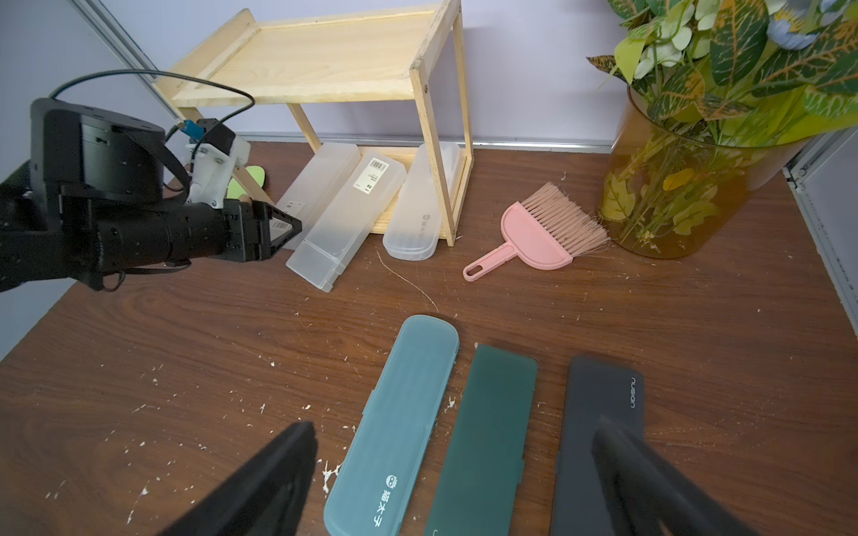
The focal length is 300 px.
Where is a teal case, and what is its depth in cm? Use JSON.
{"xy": [373, 484], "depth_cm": 29.5}
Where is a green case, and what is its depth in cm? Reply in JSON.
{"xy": [484, 464], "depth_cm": 28.7}
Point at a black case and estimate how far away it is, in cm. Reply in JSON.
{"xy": [603, 387], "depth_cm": 30.4}
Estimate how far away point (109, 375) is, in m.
0.43
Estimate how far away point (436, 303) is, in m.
0.41
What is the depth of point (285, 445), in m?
0.08
